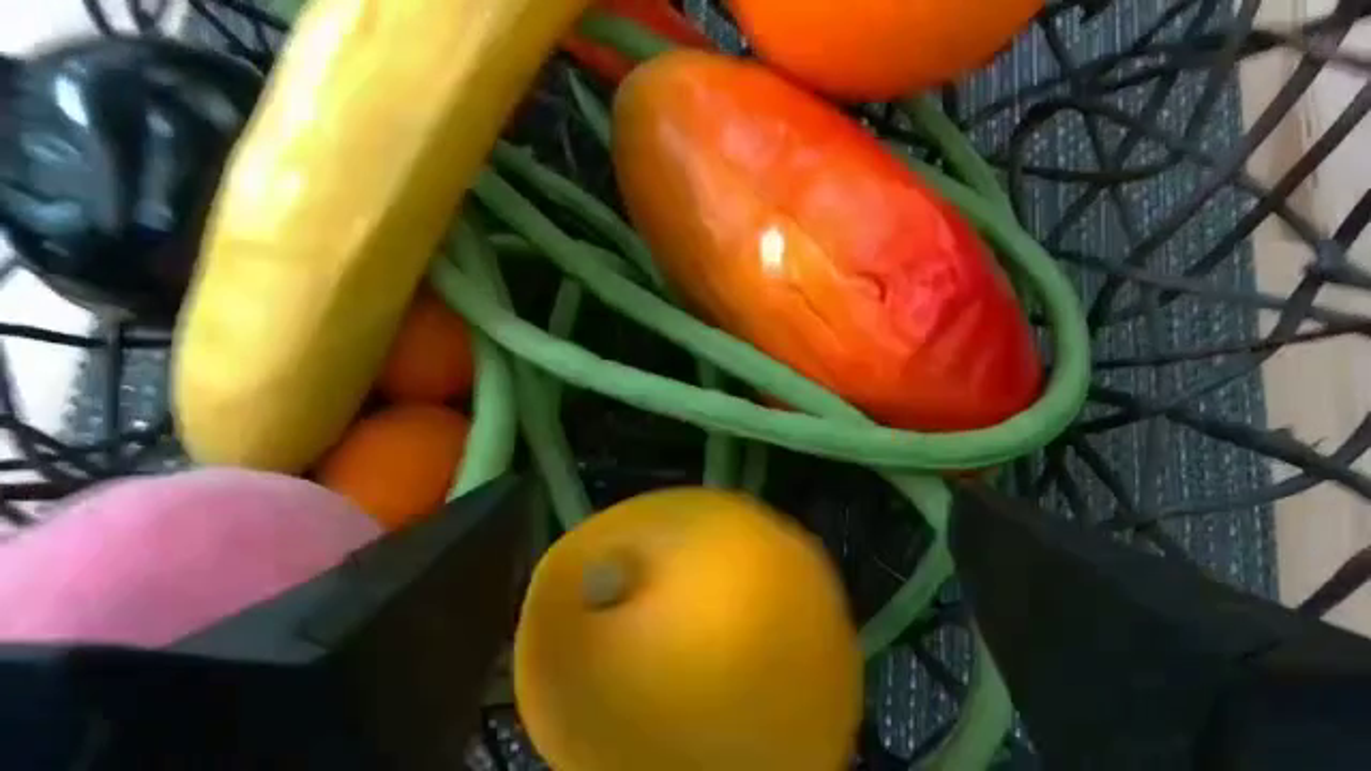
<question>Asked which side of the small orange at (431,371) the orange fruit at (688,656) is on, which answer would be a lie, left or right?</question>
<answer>left</answer>
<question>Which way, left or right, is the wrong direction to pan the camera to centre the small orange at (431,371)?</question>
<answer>right</answer>
